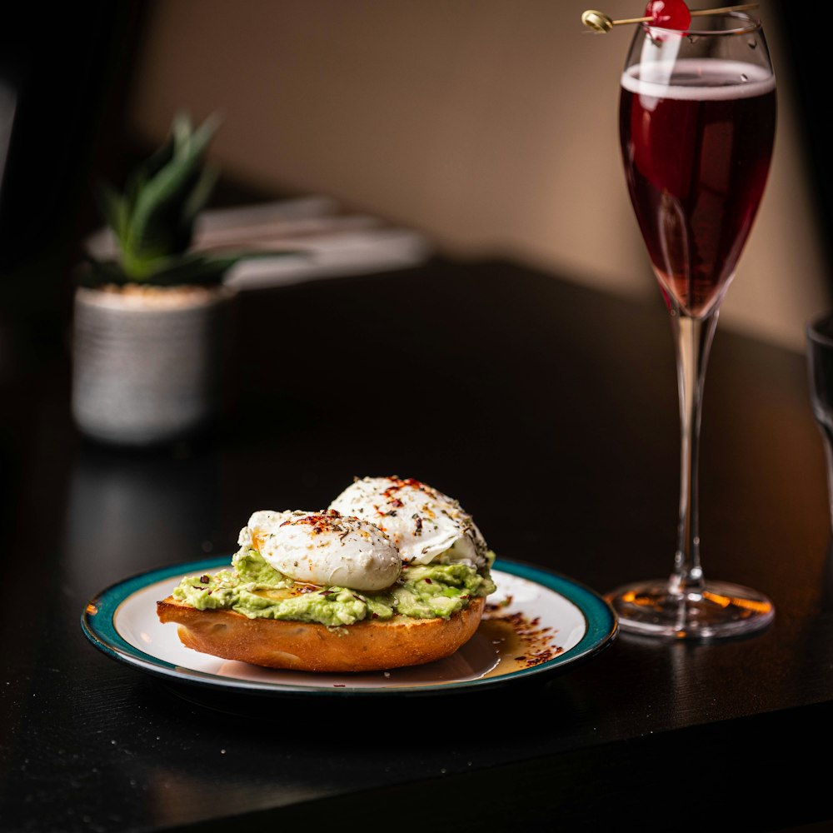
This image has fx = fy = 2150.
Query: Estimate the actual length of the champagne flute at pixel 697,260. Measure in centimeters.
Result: 24.4 centimeters
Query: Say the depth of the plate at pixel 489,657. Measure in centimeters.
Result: 76.8 centimeters
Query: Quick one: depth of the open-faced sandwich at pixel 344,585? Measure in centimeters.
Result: 73.4 centimeters
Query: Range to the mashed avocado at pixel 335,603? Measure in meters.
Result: 0.728 meters
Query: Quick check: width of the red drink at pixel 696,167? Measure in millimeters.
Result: 55 millimeters
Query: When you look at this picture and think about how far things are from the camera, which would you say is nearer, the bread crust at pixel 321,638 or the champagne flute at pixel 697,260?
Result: the bread crust
